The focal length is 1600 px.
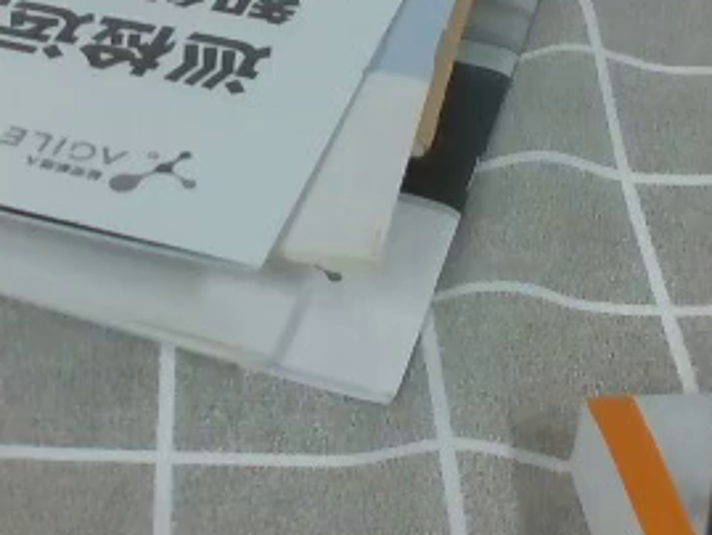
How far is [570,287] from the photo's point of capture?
31.4 cm

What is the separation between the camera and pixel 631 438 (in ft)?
0.872

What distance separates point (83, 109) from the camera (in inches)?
12.30

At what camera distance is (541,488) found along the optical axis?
0.910ft

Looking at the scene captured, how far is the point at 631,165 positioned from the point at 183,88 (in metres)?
0.096

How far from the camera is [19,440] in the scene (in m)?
0.272

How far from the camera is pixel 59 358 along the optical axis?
28.6cm

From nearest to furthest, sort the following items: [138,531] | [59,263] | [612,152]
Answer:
1. [138,531]
2. [59,263]
3. [612,152]

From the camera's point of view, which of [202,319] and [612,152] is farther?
[612,152]

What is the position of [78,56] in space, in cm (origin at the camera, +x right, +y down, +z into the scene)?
(-5.7, -4.3, 32.5)

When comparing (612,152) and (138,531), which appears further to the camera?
(612,152)

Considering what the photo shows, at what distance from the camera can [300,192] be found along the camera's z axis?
29.7cm

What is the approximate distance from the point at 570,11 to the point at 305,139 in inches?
3.96

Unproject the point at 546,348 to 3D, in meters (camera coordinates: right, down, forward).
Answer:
(0.035, 0.015, 0.301)

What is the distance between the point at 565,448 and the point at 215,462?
61 millimetres

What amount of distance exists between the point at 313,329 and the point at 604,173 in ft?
0.264

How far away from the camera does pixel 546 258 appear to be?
1.046 feet

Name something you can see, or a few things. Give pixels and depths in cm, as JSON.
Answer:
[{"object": "orange-edged booklet", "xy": [644, 504], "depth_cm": 25.6}]
